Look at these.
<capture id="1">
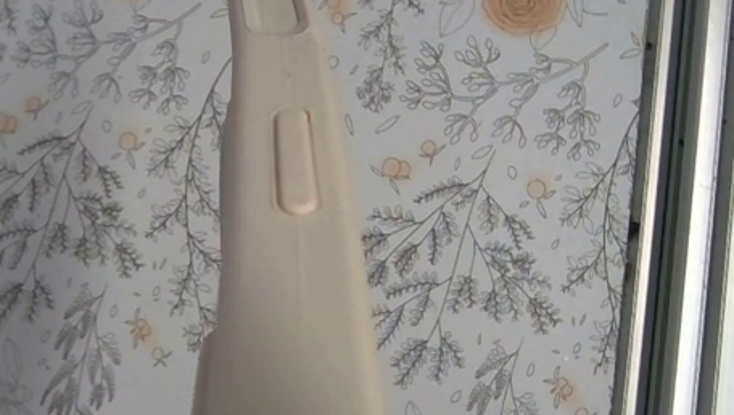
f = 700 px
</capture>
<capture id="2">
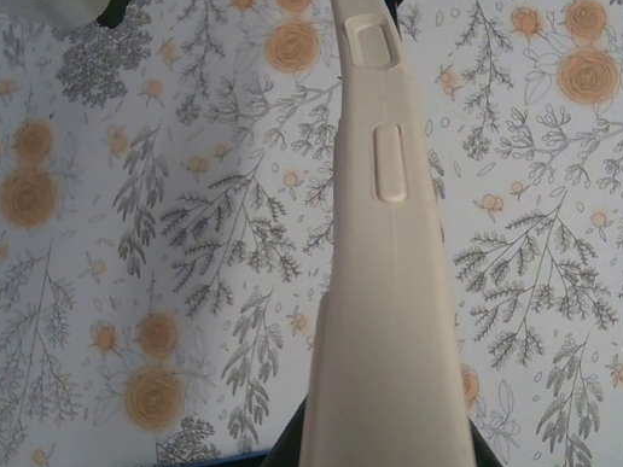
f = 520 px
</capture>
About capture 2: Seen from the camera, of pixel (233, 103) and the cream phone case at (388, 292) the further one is pixel (233, 103).
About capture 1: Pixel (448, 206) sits 34.8 cm from the camera.
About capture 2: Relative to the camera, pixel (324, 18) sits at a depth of 36.7 cm.
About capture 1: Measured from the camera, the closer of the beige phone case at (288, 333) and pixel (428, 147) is the beige phone case at (288, 333).
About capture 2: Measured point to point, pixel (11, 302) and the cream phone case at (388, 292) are 40.7 cm apart.
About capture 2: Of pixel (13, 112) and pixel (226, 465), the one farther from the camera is pixel (13, 112).
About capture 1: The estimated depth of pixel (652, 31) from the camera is 36.4 cm.
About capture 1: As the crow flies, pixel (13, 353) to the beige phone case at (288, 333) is 32.9 cm.
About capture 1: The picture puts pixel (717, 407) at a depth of 34.0 cm.
